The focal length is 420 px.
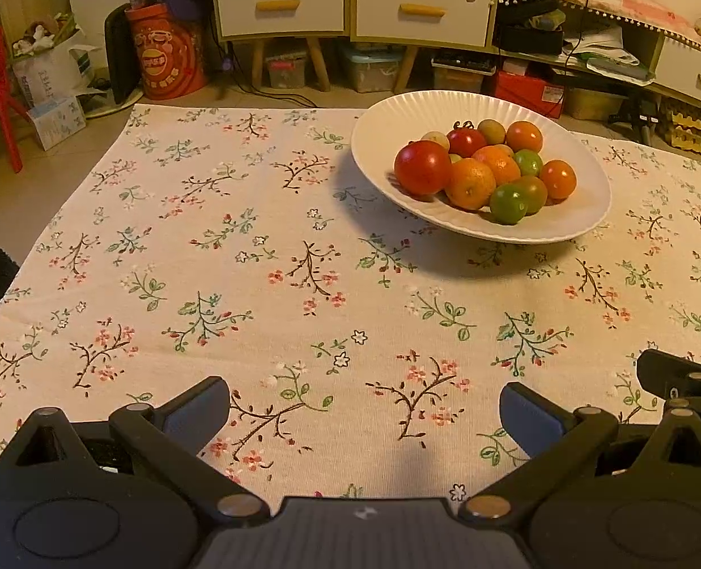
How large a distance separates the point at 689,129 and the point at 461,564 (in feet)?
5.163

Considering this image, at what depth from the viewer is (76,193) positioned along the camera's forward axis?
1.124 ft

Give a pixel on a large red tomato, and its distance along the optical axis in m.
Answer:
[422,167], 0.262 m

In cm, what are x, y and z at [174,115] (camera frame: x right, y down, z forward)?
(-20.0, -19.1, 42.2)

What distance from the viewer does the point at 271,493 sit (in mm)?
185

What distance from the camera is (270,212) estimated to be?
31.0 cm

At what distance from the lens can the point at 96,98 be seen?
117.6 centimetres

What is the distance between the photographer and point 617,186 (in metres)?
0.342

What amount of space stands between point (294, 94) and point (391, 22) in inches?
14.23

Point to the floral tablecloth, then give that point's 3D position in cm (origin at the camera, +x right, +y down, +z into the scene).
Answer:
(264,295), at (-5.4, 0.7, 26.4)

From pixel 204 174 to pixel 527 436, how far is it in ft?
1.078

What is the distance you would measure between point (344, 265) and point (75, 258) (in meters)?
0.219

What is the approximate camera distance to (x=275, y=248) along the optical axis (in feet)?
0.947

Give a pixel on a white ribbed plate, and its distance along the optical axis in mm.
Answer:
[576, 215], 269 mm

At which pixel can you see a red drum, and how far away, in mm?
(168, 51), 1090 mm

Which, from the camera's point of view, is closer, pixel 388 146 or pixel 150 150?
pixel 388 146

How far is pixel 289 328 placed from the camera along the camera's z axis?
249mm

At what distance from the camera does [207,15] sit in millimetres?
1066

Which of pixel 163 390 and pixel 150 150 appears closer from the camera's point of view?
pixel 163 390

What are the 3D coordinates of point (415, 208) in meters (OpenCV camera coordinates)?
(0.040, -0.048, 0.258)

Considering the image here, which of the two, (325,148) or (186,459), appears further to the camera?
(325,148)
